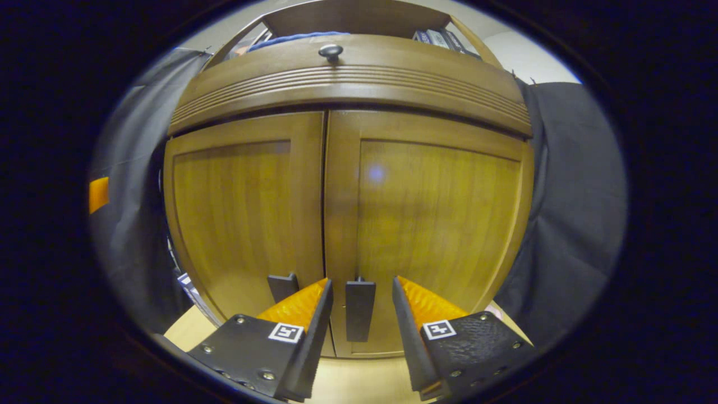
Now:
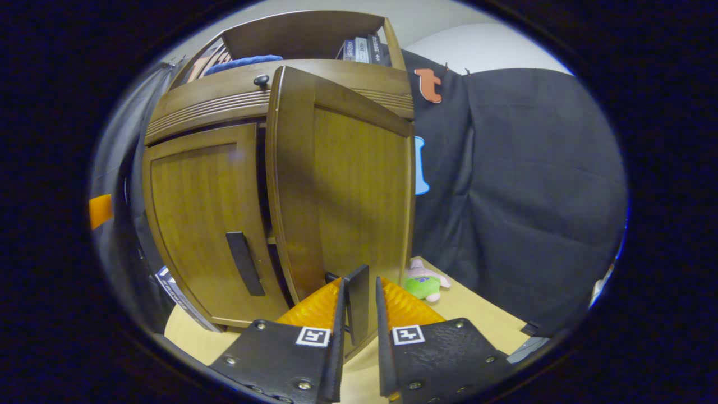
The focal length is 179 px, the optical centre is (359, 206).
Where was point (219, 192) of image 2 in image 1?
[260, 212]
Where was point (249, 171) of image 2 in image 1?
[310, 188]
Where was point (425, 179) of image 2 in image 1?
hidden
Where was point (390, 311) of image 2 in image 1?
on the gripper
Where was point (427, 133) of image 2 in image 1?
hidden
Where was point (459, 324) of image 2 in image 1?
on the gripper
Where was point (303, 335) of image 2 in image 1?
on the gripper
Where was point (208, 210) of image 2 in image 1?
[243, 233]
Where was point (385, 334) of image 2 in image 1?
on the gripper
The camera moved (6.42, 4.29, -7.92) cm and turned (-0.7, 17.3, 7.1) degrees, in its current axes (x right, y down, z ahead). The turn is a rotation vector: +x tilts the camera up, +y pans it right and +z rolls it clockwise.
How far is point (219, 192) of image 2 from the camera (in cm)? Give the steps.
Same point in image 1: (260, 212)
Lens distortion: too large to triangulate
Depth ~ 20.3 cm
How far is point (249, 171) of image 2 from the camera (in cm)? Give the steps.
Same point in image 1: (310, 188)
Lens distortion: too large to triangulate
Depth ~ 21.5 cm
